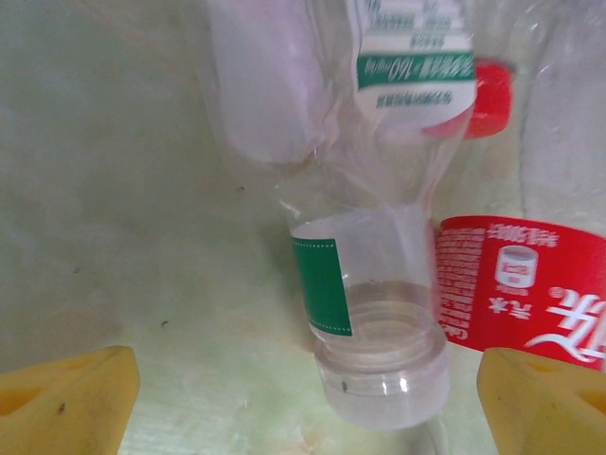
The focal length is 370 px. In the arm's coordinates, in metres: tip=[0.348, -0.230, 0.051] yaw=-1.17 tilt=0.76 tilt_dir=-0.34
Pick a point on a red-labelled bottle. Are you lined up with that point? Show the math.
Red-labelled bottle: pixel (529, 285)
Going straight down, the gripper lands at: (252, 317)
Gap right in the image ≈ 0.073 m
Gap up in the image ≈ 0.013 m
Image right, in the arm's axes = (cos(yaw), sin(yaw)) = (cos(-1.17), sin(-1.17)) = (0.390, -0.921)
Image up, in the arm's axes = (-sin(yaw), cos(yaw)) = (0.921, 0.390)
Move = gap right × image right + gap up × image up = 0.073 × (0.390, -0.921) + 0.013 × (0.921, 0.390) = (0.040, -0.062) m
Goal = tip + move = (0.348, -0.230) + (0.040, -0.062) = (0.388, -0.292) m
Length of the move = √(0.040² + (-0.062)²) = 0.074 m
Lined up (within 0.02 m)? 0.074 ≥ 0.02, so no
